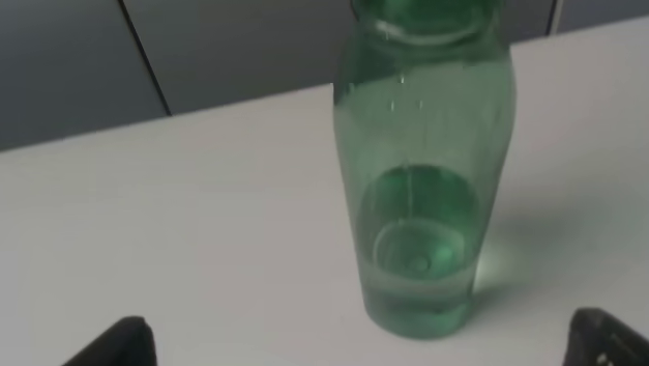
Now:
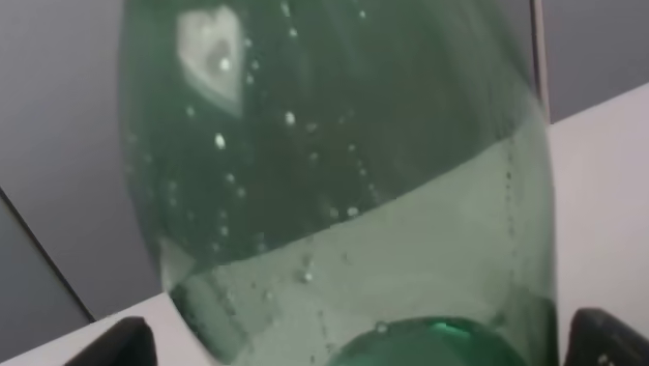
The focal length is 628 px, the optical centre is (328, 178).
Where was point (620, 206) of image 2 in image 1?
[580, 119]
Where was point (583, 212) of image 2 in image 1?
[554, 117]
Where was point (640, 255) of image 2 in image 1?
[579, 156]
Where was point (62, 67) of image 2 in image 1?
out of view
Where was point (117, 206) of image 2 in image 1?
[202, 20]
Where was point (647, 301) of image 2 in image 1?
[571, 186]
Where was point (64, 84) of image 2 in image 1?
out of view
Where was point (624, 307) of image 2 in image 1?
[555, 187]
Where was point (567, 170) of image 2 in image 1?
[555, 83]
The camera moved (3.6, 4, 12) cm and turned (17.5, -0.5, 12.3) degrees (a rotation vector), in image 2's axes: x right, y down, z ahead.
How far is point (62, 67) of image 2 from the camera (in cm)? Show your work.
Match in image 1: out of view, so can't triangulate
Depth ≈ 40.4 cm
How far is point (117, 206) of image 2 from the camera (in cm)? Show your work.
Match in image 1: (202, 20)
Lens distortion: small
Corrected for the turn = (202, 20) rotated by (-17.5, 0.5, -12.3) degrees = (201, 243)
Parallax in x = 201 − 117 = 84 px
Pixels from centre = 201 − 328 = -127 px
Depth = (focal length × move right − pixels from centre × move ahead) ÷ parallax = (628 × 3.6 − (-127) × 12) ÷ 84 = (2260.8 − (-1524)) ÷ 84 = 3784.8 ÷ 84 = 45.1 cm
